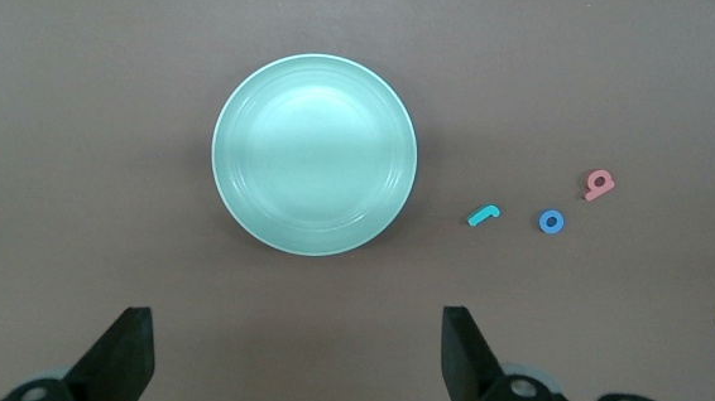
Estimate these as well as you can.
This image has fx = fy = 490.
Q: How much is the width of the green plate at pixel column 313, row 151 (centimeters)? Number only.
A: 19.7
